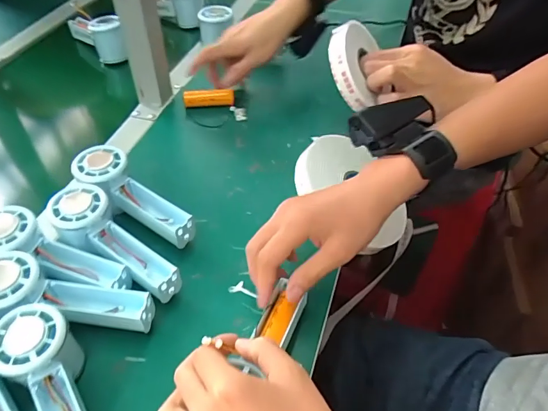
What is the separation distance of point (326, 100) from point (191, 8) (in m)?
0.338

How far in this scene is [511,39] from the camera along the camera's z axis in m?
0.557

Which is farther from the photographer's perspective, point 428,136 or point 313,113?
point 313,113

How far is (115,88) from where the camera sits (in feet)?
2.412

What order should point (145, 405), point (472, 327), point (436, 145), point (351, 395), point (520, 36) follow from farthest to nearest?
point (472, 327), point (520, 36), point (351, 395), point (436, 145), point (145, 405)

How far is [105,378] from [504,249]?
960mm

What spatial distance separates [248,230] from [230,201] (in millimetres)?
52

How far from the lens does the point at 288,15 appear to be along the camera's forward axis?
0.558m

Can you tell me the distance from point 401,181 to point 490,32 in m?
0.372

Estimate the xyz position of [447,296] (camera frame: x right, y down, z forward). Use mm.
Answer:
(424, 230, 1028)

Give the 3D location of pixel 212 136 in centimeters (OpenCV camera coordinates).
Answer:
(-8.7, -9.2, 56.0)

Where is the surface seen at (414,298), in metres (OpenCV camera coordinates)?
(0.351, 0.238, 1.042)

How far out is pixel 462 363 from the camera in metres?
0.438

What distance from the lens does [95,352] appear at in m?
0.330

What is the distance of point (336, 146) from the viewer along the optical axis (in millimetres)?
464

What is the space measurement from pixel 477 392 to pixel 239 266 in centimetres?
26.7

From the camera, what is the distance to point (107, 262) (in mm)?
358

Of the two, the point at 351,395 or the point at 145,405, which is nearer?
the point at 145,405

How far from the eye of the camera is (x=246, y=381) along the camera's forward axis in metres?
0.230

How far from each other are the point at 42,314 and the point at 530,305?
0.885 m

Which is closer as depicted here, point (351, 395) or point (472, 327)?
point (351, 395)

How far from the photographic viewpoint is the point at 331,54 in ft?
1.566

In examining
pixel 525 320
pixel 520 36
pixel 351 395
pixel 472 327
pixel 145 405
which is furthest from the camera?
pixel 472 327
